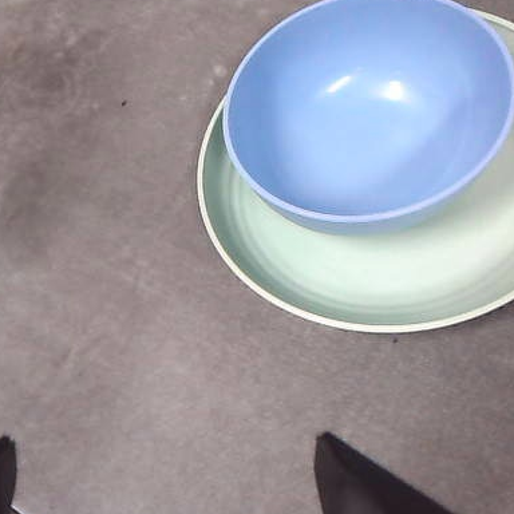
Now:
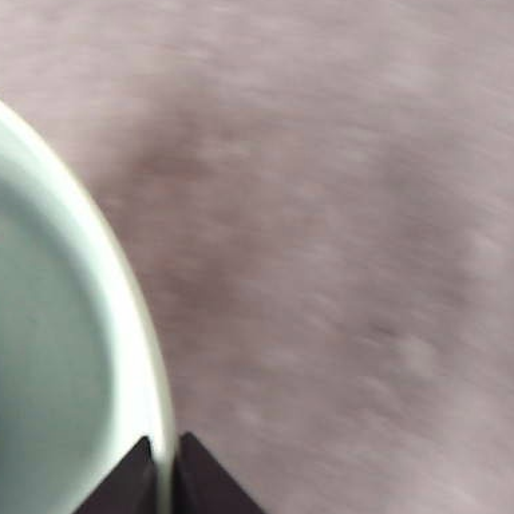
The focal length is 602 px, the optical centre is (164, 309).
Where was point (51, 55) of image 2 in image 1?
out of view
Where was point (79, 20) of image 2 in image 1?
out of view
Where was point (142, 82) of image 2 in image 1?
out of view
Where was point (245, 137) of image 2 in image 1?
out of view
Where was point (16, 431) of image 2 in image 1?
out of view
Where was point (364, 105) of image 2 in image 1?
out of view
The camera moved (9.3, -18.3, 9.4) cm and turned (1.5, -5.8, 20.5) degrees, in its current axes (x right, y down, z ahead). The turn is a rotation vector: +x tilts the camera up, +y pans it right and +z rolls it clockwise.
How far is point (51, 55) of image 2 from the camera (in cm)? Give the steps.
Match in image 1: out of view, so can't triangulate
Depth by eye ≈ 35.5 cm
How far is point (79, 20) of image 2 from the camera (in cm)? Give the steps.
Match in image 1: out of view, so can't triangulate
Depth by eye ≈ 35.0 cm
